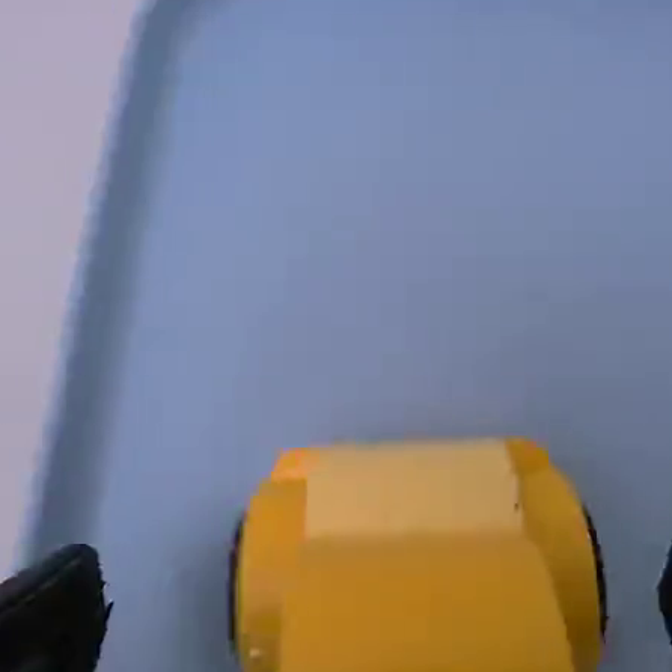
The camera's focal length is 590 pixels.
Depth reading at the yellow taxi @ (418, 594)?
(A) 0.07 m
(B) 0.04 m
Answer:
A
